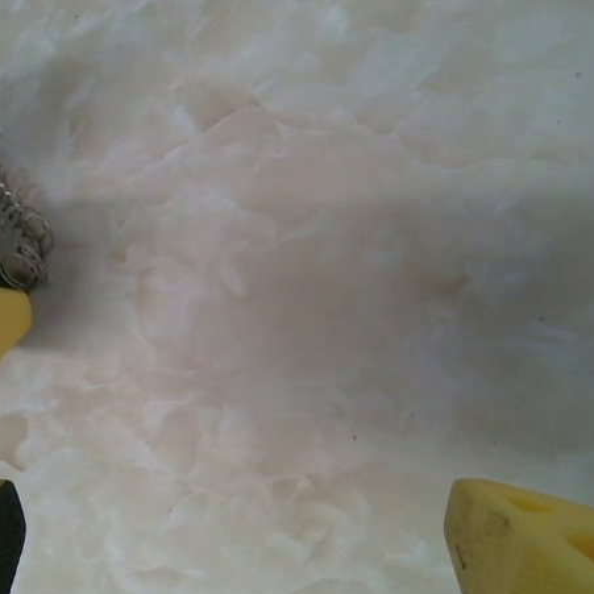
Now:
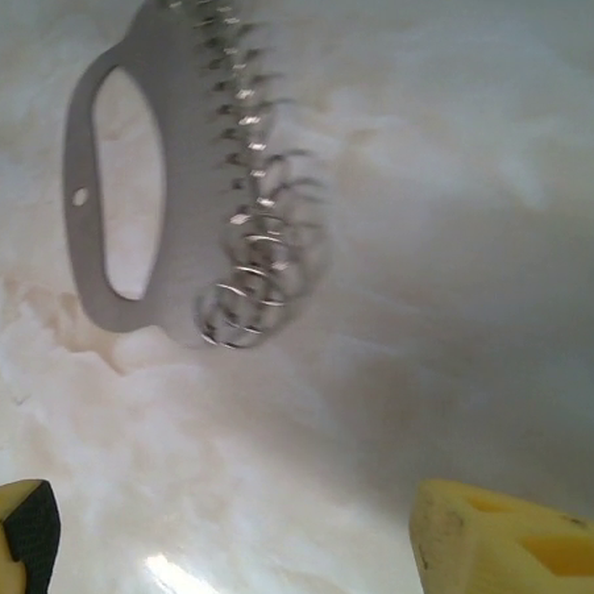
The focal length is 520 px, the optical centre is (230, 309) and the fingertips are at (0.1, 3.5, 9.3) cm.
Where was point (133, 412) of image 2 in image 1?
[34, 495]
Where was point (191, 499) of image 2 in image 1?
[79, 546]
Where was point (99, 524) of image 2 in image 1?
[19, 589]
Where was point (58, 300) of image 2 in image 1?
out of view
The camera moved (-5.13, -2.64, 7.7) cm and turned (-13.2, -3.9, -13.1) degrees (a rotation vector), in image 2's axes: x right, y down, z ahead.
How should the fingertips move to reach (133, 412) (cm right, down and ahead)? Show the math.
In image 1: (34, 495)
Lens distortion: small
With the camera's turn undone = (34, 495) rotated by (13.2, 3.9, 13.1) degrees = (60, 325)
Disparity in y = 325 − 412 = -87 px
Pixels from centre = 325 − 309 = 16 px
Depth = (focal length × move down − pixels from centre × move ahead) / disparity = (520 × (-2.64) − 16 × 7.7) / (-87) = (-1372.8 − 123.2) / (-87) = -1496 / (-87) = 17.2 cm
Right of the camera = (x − centre x) × depth / focal length = (133 − 230) × 17.2 / 520 = -3.2 cm
Down from the camera = (y − centre y) × depth / focal length = (412 − 309) × 17.2 / 520 = 3.4 cm
Offset = (right, down, depth) − fingertips = (-3.2, 3.4, 17.2) − (0.1, 3.5, 9.3) = (-3.3, -0.1, 7.9) cm
Would closing now pinch that exact spot? no
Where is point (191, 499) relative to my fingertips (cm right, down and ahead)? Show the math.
In image 1: (79, 546)
Lens distortion: small
With the camera's turn undone = (79, 546) rotated by (13.2, 3.9, 13.1) degrees = (93, 379)
Disparity in y = 379 − 499 = -120 px
Pixels from centre = 379 − 309 = 70 px
Depth = (focal length × move down − pixels from centre × move ahead) / disparity = (520 × (-2.64) − 70 × 7.7) / (-120) = (-1372.8 − 539) / (-120) = -1911.8 / (-120) = 15.9 cm
Right of the camera = (x − centre x) × depth / focal length = (191 − 230) × 15.9 / 520 = -1.2 cm
Down from the camera = (y − centre y) × depth / focal length = (499 − 309) × 15.9 / 520 = 5.8 cm
Offset = (right, down, depth) − fingertips = (-1.2, 5.8, 15.9) − (0.1, 3.5, 9.3) = (-1.3, 2.3, 6.6) cm
Would closing now pinch that exact spot? no
